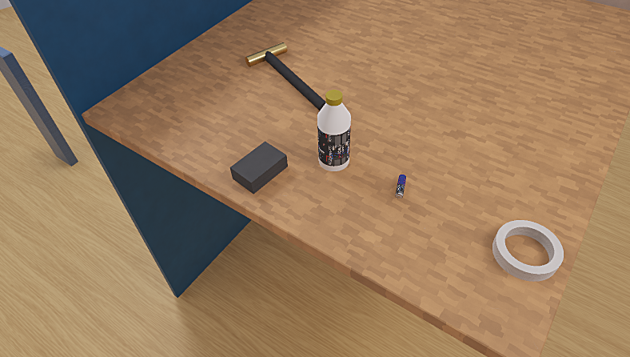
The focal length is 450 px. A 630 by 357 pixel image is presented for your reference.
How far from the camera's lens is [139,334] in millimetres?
1629

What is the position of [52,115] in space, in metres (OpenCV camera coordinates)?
(-1.452, -0.347, 2.466)

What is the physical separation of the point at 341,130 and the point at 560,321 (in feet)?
4.235

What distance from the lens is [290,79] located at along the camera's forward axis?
1.073 m

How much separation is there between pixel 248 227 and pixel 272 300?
35.8 centimetres

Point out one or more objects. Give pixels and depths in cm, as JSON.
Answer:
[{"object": "battery", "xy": [400, 186], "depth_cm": 85.1}, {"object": "block", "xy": [259, 167], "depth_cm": 86.7}, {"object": "bottle", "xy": [333, 133], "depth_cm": 82.4}, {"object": "hammer", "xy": [285, 72], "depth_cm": 108.8}]

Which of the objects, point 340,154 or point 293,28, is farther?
point 293,28

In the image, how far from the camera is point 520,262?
2.384 ft

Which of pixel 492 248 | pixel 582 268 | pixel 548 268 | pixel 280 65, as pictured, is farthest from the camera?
pixel 582 268

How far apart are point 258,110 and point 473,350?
44.69 inches

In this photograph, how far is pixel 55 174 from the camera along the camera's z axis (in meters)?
2.172

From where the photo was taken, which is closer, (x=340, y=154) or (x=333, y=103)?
(x=333, y=103)

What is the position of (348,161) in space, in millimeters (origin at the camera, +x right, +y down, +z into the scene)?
(68, -35, 913)

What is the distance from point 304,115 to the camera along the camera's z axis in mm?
1015

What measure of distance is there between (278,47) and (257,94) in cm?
16.8

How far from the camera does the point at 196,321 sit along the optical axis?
1657 mm

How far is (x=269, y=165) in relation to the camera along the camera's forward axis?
870mm

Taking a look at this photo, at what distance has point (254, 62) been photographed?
1.135 m
